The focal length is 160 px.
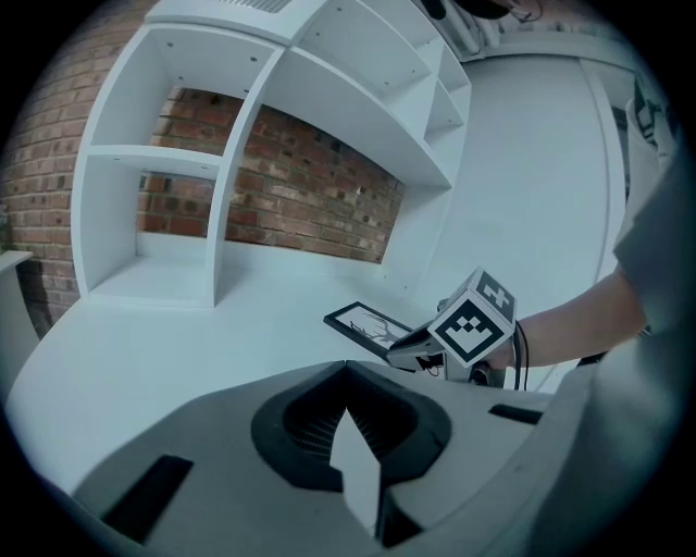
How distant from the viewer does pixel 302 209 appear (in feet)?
1.920

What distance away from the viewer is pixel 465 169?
0.532 meters

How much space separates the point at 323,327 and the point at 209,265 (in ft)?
0.779

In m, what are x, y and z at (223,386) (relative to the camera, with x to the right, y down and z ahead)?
(-0.141, 0.124, 0.140)

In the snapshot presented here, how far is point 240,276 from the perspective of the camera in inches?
15.86

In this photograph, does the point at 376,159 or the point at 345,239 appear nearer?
the point at 376,159

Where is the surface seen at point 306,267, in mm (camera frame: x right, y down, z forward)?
(-151, -40, 583)

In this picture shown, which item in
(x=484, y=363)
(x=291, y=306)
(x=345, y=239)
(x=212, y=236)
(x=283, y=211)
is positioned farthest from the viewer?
(x=345, y=239)

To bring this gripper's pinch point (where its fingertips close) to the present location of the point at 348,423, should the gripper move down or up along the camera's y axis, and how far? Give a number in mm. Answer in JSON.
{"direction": "down", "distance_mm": 111}

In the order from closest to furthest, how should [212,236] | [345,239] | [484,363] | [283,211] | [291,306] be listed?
[484,363] → [212,236] → [291,306] → [283,211] → [345,239]

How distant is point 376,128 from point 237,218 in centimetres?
50.7

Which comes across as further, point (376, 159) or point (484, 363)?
point (376, 159)

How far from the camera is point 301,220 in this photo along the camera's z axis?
1.966 ft

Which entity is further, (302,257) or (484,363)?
(302,257)

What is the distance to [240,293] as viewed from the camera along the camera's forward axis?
333 millimetres

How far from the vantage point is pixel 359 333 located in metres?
0.322

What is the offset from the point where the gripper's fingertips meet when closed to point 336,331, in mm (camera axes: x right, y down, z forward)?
(-31, 53, 210)

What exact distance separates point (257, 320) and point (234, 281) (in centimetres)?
17.2

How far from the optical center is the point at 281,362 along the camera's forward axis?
20.6 centimetres

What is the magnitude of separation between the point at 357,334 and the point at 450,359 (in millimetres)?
186

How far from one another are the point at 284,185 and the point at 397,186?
1.967 ft

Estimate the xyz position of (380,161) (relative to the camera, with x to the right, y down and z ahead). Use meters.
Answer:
(0.128, -0.465, 0.570)

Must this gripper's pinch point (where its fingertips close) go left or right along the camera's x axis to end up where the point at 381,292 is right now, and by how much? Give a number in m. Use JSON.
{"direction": "right", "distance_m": 0.126}

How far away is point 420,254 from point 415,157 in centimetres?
38.6

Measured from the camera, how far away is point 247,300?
0.317m

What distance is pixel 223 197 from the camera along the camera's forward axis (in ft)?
0.698

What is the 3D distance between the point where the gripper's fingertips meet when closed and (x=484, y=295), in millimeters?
131
